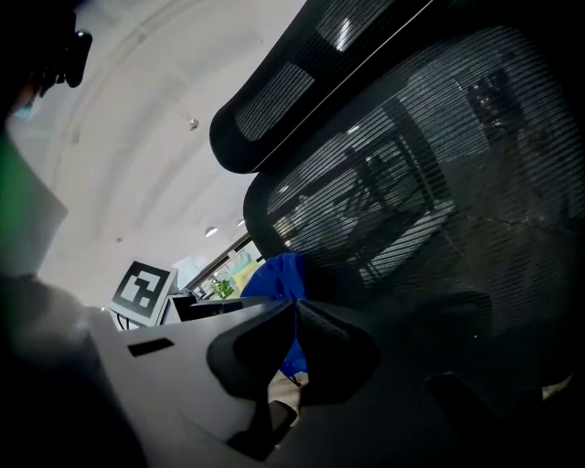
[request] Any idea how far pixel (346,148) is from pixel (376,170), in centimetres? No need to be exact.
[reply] Approximately 3 centimetres.
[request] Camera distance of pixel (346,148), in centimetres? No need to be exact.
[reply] The camera is 11 centimetres from pixel (346,148).
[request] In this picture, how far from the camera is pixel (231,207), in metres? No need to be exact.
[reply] Approximately 5.88 metres.
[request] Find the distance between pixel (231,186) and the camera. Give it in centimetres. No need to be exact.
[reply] Around 474 centimetres.
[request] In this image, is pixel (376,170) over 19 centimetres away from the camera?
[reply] no
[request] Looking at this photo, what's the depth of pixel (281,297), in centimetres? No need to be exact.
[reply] 17 centimetres.
